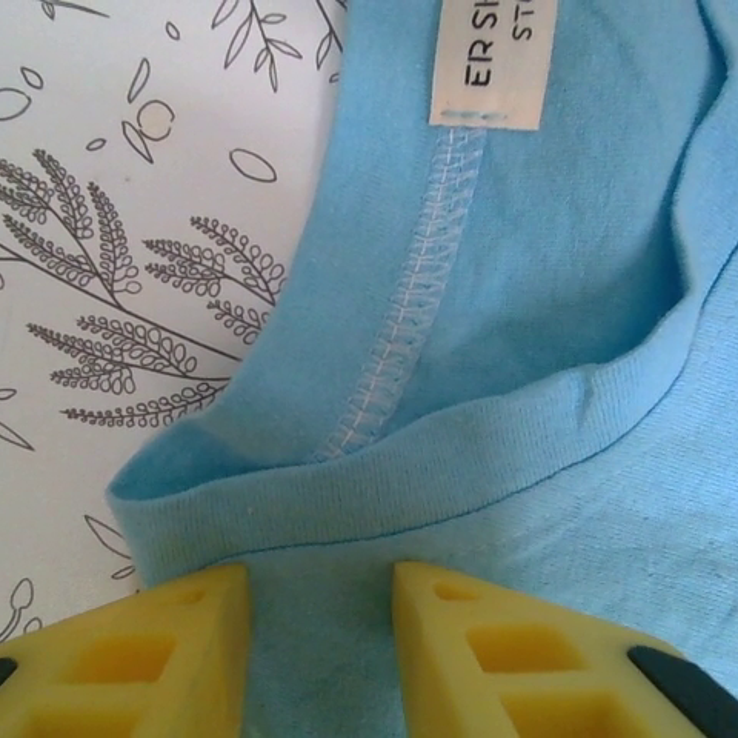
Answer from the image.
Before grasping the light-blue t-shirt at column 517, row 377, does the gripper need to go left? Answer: no
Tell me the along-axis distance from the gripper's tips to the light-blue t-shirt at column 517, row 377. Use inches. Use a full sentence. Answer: Along the gripper's pointing direction, the light-blue t-shirt at column 517, row 377 lies ahead of the fingertips by 0.6 in.
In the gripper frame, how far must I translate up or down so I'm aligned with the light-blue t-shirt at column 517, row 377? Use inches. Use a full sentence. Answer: The vertical component of the light-blue t-shirt at column 517, row 377's offset from the gripper axis, in the wrist image, is 1.1 in up.
